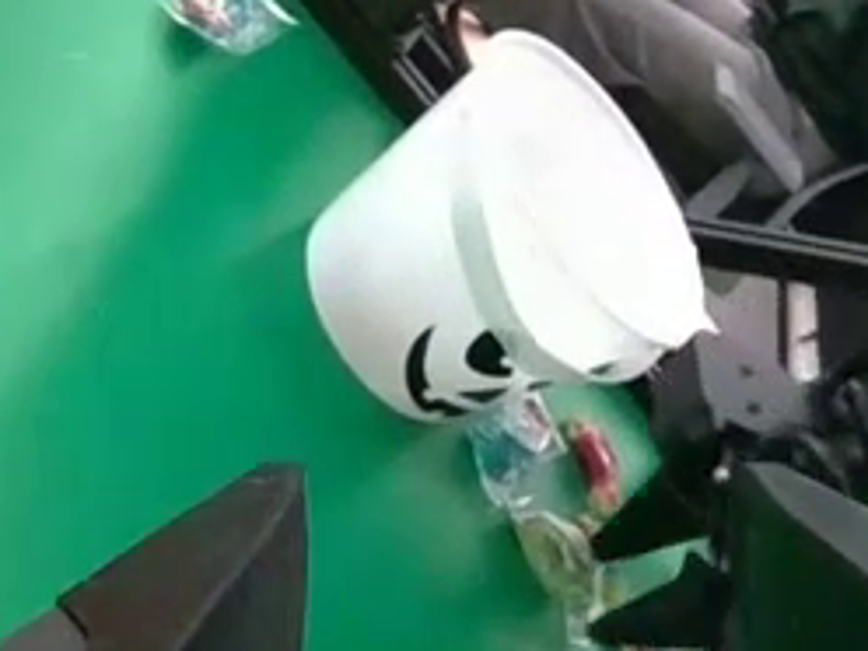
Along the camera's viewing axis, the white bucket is 41.3 cm out.
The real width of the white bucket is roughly 11.8 cm.
